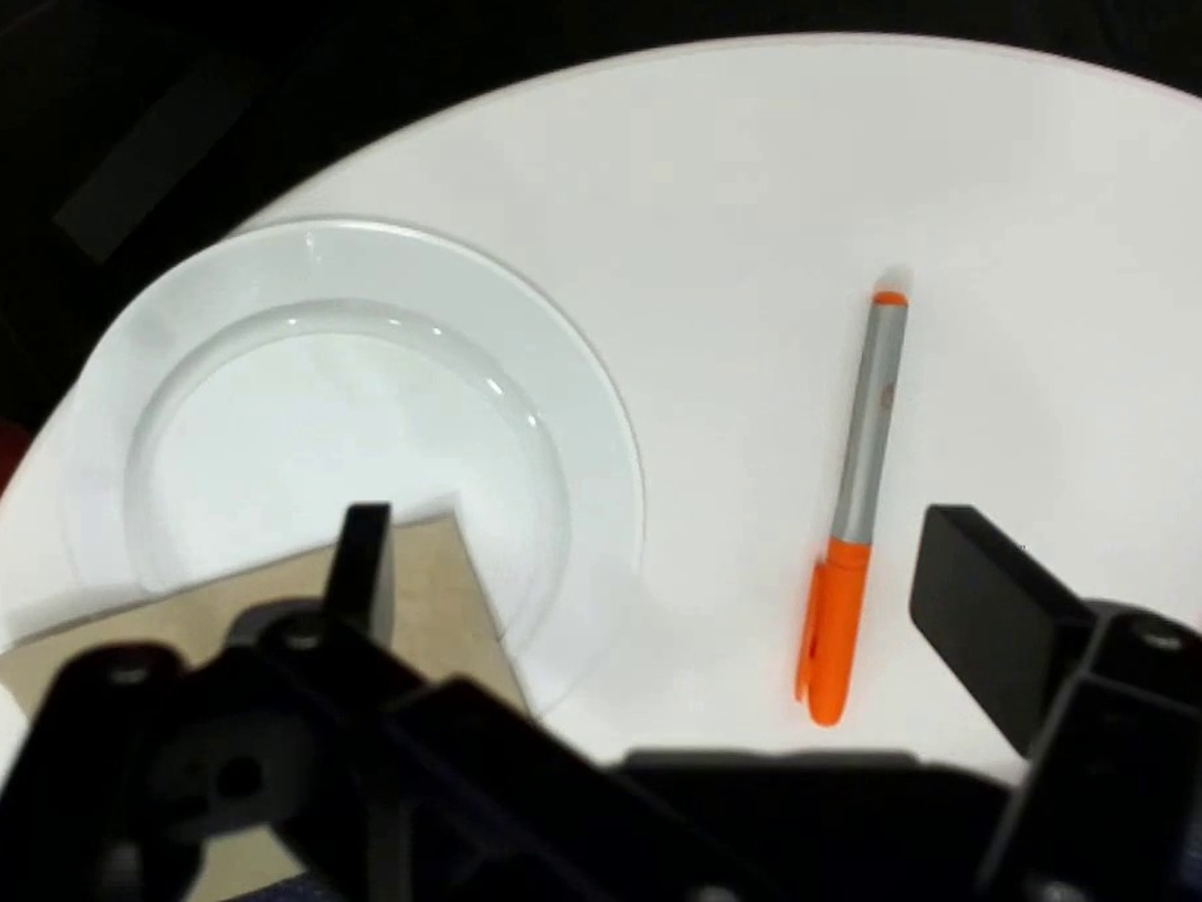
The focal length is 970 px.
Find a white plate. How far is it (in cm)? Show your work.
Location: (335, 368)
Edge pixels: (87, 364), (642, 515)
Size in pixels = √((642 − 87)² + (515 − 364)²) = 575 px
True size ≈ 17.4 cm
Distance = focal length × true size / size in pixels = 970 × 17.4 / 575 = 29.4 cm
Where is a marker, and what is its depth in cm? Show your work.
Location: (840, 569)
Edge pixels: (816, 721), (885, 292)
Size in pixels = √((885 − 816)² + (721 − 292)²) = 435 px
True size ≈ 13.0 cm
Distance = focal length × true size / size in pixels = 970 × 13.0 / 435 = 29.0 cm
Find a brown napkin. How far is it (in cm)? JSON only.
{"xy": [446, 646], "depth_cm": 30.2}
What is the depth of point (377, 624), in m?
0.13
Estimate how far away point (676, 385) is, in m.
0.28
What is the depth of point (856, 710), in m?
0.31
